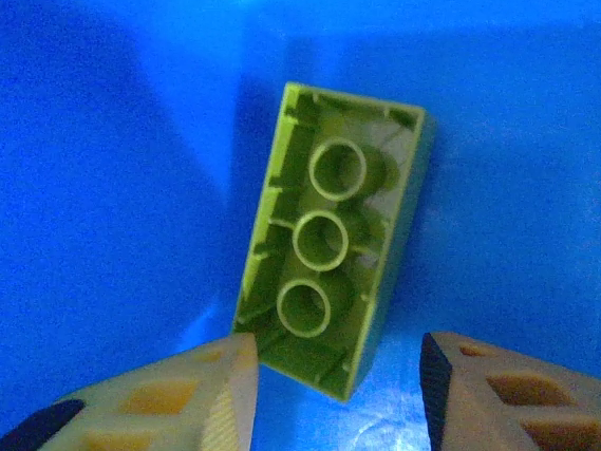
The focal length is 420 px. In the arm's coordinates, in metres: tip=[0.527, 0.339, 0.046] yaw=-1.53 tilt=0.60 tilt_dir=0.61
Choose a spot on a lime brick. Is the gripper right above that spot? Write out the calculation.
Lime brick: at (332, 240)
Spot straight below the gripper: (350, 345)
Gap right in the picture ≈ -0.008 m
Gap up in the picture ≈ 0.025 m
Picture right, in the arm's axes = (cos(yaw), sin(yaw)) = (cos(-1.53), sin(-1.53)) = (0.041, -0.999)
Picture up, in the arm's axes = (-sin(yaw), cos(yaw)) = (0.999, 0.041)
Move = gap right × picture right + gap up × picture up = -0.008 × (0.041, -0.999) + 0.025 × (0.999, 0.041) = (0.025, 0.009) m
Goal = tip + move = (0.527, 0.339) + (0.025, 0.009) = (0.552, 0.348) m
Distance to move = √(0.025² + 0.009²) = 0.027 m
Lined up (within 0.02 m)? 0.027 ≥ 0.02, so no
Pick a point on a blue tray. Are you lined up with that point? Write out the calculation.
Blue tray: at (549, 156)
Spot straight below the gripper: (350, 345)
Gap right in the picture ≈ 0.045 m
Gap up in the picture ≈ 0.044 m
Picture right, in the arm's axes = (cos(yaw), sin(yaw)) = (cos(-1.53), sin(-1.53)) = (0.041, -0.999)
Picture up, in the arm's axes = (-sin(yaw), cos(yaw)) = (0.999, 0.041)
Move = gap right × picture right + gap up × picture up = 0.045 × (0.041, -0.999) + 0.044 × (0.999, 0.041) = (0.046, -0.043) m
Goal = tip + move = (0.527, 0.339) + (0.046, -0.043) = (0.573, 0.296) m
Distance to move = √(0.046² + (-0.043)²) = 0.063 m
Lined up (within 0.02 m)? 0.063 ≥ 0.02, so no
